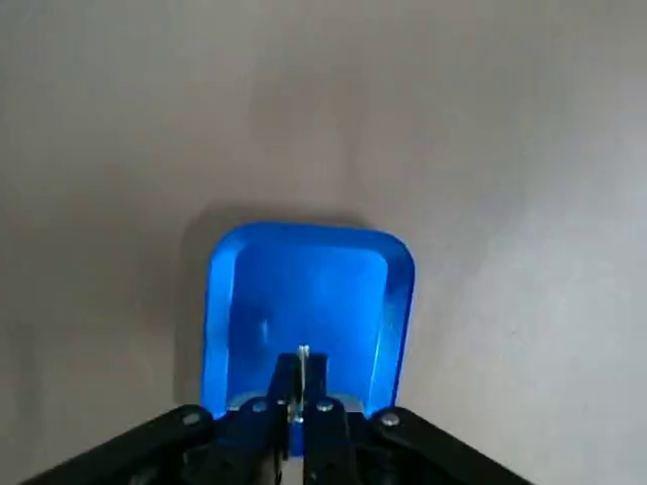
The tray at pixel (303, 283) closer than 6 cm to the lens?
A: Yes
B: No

B: No

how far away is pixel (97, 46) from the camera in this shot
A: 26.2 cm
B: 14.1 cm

B: 14.1 cm

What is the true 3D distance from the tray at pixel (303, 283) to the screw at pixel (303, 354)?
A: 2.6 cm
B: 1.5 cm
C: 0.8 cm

A: 2.6 cm

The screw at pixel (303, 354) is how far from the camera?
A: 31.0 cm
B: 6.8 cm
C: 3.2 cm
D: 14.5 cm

D: 14.5 cm

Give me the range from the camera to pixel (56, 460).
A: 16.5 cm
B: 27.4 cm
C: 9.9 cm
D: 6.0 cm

A: 16.5 cm

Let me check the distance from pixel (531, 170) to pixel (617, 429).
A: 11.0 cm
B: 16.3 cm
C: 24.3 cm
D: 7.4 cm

B: 16.3 cm

